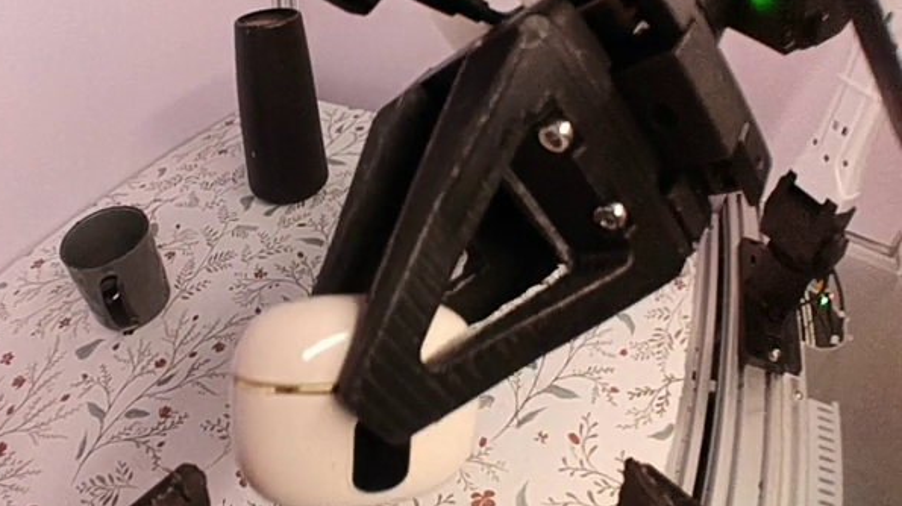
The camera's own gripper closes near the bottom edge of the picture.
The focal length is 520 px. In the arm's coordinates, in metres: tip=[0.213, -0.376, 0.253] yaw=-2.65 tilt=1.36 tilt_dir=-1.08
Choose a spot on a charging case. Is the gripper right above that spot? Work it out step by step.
Charging case: at (288, 409)
Spot straight below the gripper: (414, 499)
Error right in the picture ≈ -0.024 m
Error up in the picture ≈ 0.007 m
Picture right, in the arm's axes = (cos(yaw), sin(yaw)) = (cos(-2.65), sin(-2.65)) = (-0.882, -0.472)
Picture up, in the arm's axes = (-sin(yaw), cos(yaw)) = (0.472, -0.882)
Move = error right * picture right + error up * picture up = -0.024 * (-0.882, -0.472) + 0.007 * (0.472, -0.882) = (0.024, 0.005) m
New position = tip + move = (0.213, -0.376) + (0.024, 0.005) = (0.237, -0.371) m
Length of the move = sqrt(0.024^2 + 0.005^2) = 0.025 m
Lined up (within 0.02 m)? 0.025 >= 0.02, so no
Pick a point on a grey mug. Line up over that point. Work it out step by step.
Grey mug: at (112, 265)
Spot straight below the gripper: (414, 499)
Error right in the picture ≈ -0.246 m
Error up in the picture ≈ 0.240 m
Picture right, in the arm's axes = (cos(yaw), sin(yaw)) = (cos(-2.65), sin(-2.65)) = (-0.882, -0.472)
Picture up, in the arm's axes = (-sin(yaw), cos(yaw)) = (0.472, -0.882)
Move = error right * picture right + error up * picture up = -0.246 * (-0.882, -0.472) + 0.240 * (0.472, -0.882) = (0.330, -0.096) m
New position = tip + move = (0.213, -0.376) + (0.330, -0.096) = (0.543, -0.472) m
Length of the move = sqrt(0.330^2 + (-0.096)^2) = 0.344 m
Lined up already (within 0.02 m)? 0.344 >= 0.02, so no
